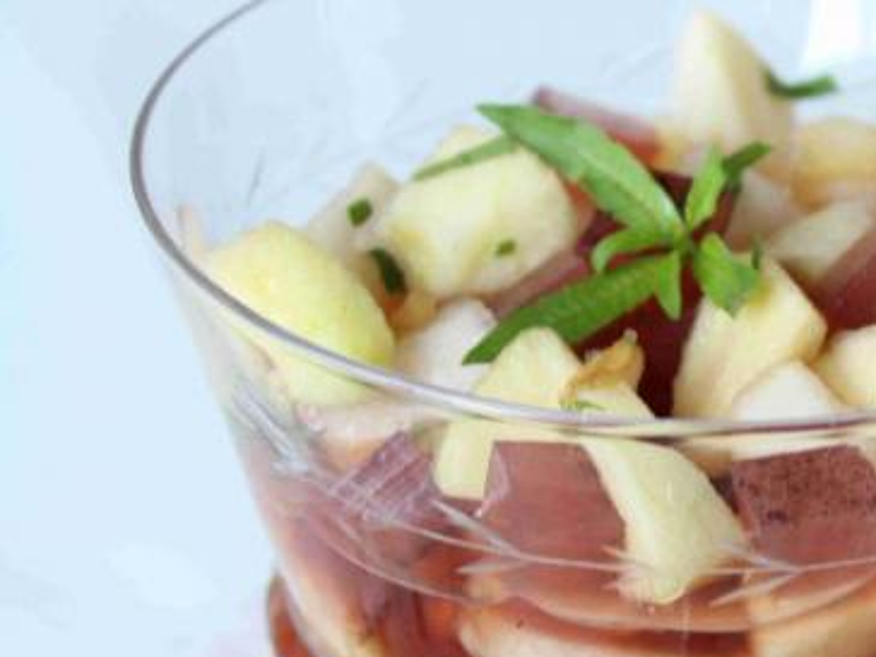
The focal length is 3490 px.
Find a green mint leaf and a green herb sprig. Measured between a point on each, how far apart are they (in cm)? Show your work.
Green mint leaf: pixel (581, 306), depth ≈ 31.3 cm
Green herb sprig: pixel (636, 237), depth ≈ 31.9 cm
Difference across the image ≈ 0.8 cm
Depth difference = 31.9 - 31.3 = 0.6 cm
Straight-line distance = √(difference across the image² + depth difference²) = √(0.8² + 0.6²) = 1.0 cm
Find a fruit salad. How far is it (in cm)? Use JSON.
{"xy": [636, 506], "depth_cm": 29.4}
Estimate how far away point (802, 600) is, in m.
0.303
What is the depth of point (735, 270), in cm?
31.3
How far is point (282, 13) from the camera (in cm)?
35.4
